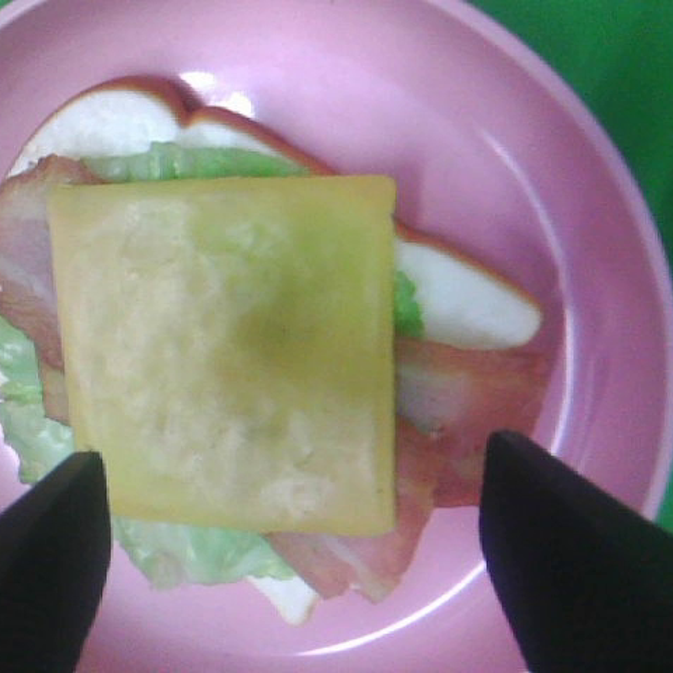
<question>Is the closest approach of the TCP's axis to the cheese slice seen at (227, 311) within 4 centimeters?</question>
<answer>yes</answer>
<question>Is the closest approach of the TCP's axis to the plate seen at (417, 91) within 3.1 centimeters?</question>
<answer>no</answer>
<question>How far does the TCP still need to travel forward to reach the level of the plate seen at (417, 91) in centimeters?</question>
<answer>8.0</answer>
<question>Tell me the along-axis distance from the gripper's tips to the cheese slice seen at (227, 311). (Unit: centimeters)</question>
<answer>5.4</answer>
